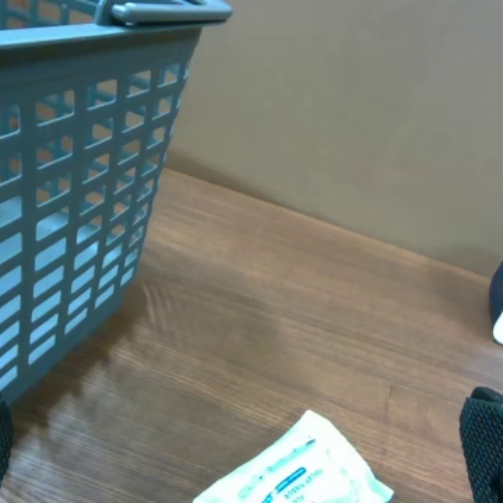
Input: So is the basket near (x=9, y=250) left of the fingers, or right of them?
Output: left
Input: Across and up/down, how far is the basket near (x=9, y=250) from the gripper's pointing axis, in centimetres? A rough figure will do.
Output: left: 12, down: 3
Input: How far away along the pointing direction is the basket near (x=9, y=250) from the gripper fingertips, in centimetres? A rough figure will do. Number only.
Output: 14
